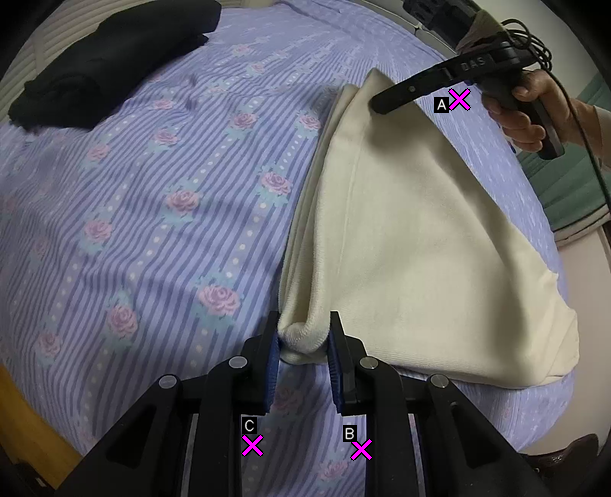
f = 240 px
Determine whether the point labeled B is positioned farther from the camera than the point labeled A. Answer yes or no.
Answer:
No.
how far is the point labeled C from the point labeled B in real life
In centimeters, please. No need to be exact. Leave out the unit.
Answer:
8
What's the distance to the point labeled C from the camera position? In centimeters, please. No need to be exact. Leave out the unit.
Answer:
11
